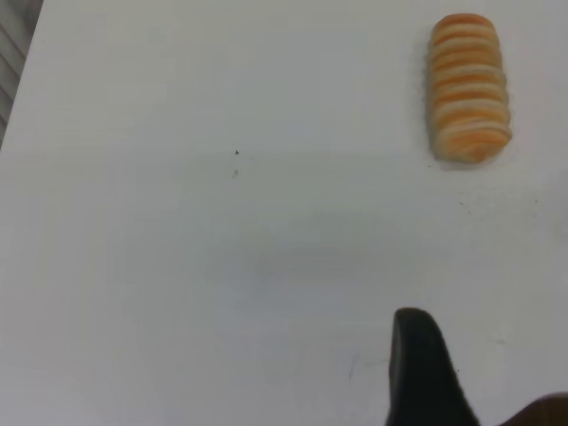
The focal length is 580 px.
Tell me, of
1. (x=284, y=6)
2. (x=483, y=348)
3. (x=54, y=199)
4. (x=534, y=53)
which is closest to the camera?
(x=483, y=348)

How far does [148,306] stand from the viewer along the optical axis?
0.453 meters

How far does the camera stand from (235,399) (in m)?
0.417

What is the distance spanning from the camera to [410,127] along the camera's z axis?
0.510 metres

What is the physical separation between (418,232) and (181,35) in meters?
0.302

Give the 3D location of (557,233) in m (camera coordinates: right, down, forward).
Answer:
(0.215, 0.016, 0.457)

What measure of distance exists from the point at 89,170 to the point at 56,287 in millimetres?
108

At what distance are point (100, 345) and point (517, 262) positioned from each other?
32.5cm

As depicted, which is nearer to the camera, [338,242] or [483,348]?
[483,348]

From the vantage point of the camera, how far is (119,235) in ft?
1.582

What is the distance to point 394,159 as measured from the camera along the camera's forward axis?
0.497m

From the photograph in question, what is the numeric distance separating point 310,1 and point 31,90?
28.2cm

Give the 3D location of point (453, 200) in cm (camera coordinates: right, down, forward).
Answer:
(13.9, -1.0, 47.6)

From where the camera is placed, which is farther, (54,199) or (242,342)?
(54,199)

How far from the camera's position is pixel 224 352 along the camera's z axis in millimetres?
433

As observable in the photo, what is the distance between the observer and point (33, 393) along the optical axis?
1.412 ft

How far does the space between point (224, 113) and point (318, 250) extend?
0.161 metres

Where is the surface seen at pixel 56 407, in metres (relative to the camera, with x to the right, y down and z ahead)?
(-0.164, 0.140, 0.424)

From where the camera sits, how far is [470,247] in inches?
17.98

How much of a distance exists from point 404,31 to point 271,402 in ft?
1.191

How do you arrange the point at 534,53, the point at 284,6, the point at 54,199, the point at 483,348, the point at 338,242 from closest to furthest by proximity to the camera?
1. the point at 483,348
2. the point at 338,242
3. the point at 54,199
4. the point at 534,53
5. the point at 284,6

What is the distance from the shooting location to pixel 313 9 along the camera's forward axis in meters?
0.580

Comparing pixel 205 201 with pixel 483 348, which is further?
pixel 205 201
